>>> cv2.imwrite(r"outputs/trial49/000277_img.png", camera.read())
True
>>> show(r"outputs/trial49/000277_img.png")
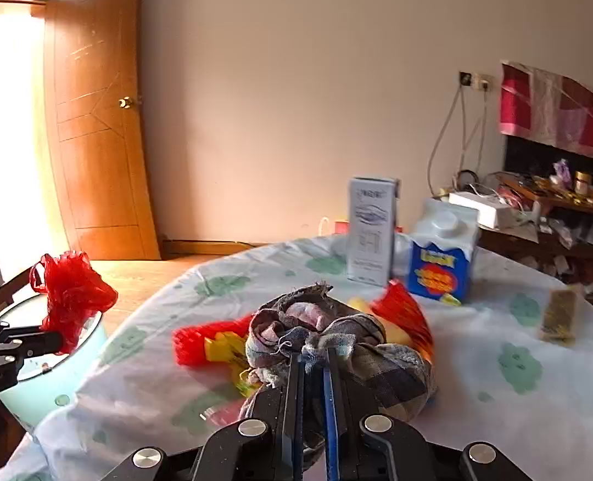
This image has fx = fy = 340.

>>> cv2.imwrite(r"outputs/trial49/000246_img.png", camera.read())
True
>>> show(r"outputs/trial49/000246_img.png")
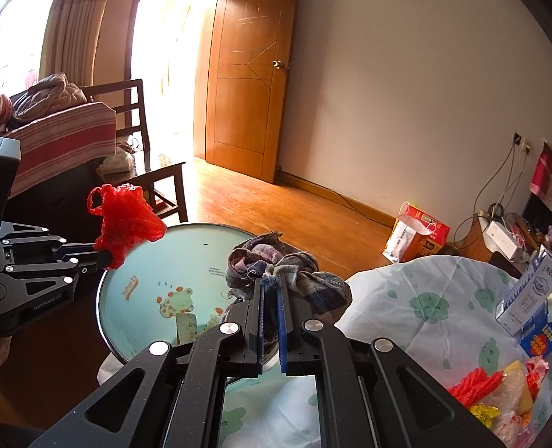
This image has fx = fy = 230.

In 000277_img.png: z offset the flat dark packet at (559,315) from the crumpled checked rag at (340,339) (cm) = 16.1
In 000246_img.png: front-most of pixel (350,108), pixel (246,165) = pixel (350,108)
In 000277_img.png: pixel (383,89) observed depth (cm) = 153.2
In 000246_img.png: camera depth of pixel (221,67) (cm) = 156.9
